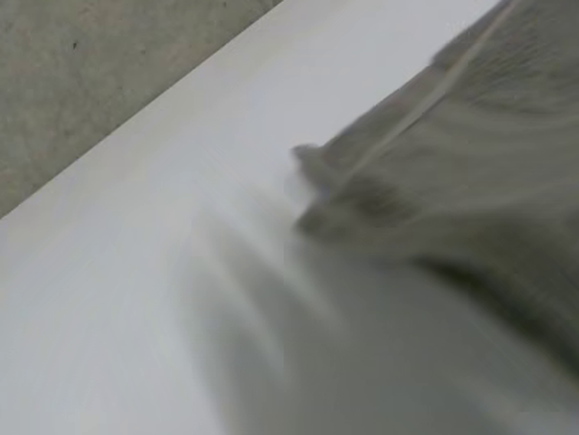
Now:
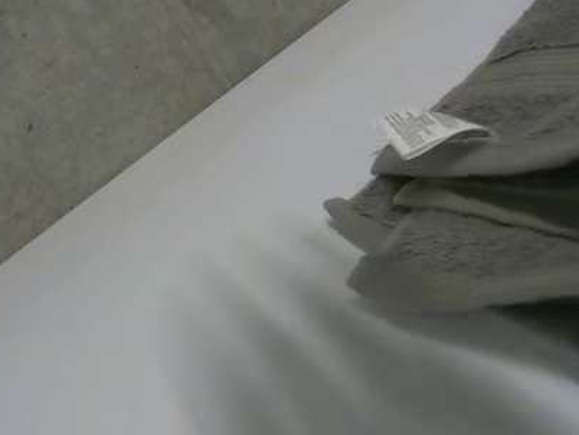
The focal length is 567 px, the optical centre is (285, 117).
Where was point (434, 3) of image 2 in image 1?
out of view
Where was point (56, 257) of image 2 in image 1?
[108, 168]
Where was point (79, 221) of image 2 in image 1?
[128, 135]
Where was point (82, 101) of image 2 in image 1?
[126, 18]
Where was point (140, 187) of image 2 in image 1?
[187, 102]
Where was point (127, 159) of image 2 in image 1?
[171, 77]
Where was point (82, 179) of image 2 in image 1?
[128, 97]
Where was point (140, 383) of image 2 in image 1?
[210, 265]
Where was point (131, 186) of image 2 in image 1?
[178, 101]
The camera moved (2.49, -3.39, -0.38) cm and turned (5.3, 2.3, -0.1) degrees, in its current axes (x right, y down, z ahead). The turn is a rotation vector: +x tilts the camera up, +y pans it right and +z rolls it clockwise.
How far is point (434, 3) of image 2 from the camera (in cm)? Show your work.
In image 1: out of view, so can't triangulate
Depth ≈ 59.4 cm
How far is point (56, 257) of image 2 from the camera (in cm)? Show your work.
In image 1: (108, 168)
Lens distortion: small
Without the rotation = (108, 168) rotated by (-5.3, -2.3, 0.1) degrees = (80, 222)
Parallax in y = 222 - 257 = -35 px
Pixels from centre = 222 - 117 = 105 px
Depth = (focal length × move down - pixels from centre × move ahead) / parallax = (567 × (-3.39) - 105 × (-0.38)) / (-35) = (-1922.13 - (-39.9)) / (-35) = -1882.23 / (-35) = 53.8 cm
